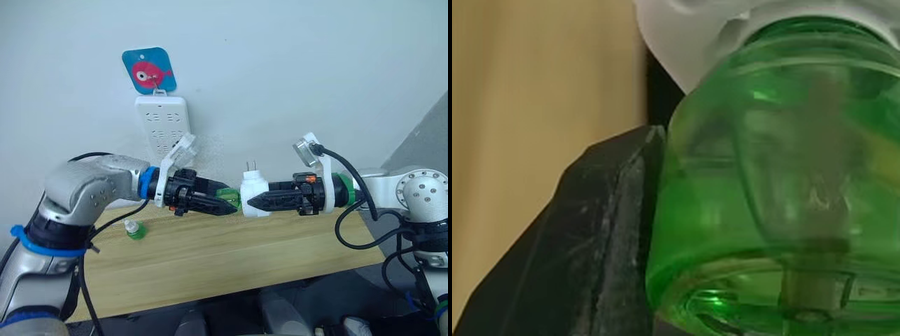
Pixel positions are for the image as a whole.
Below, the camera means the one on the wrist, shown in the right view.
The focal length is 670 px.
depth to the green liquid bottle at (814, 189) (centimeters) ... 7.0
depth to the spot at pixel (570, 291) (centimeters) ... 6.5
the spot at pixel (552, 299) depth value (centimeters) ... 6.5
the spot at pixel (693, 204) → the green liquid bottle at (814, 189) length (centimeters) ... 1.4
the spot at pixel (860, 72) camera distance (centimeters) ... 7.6
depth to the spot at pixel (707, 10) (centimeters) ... 9.1
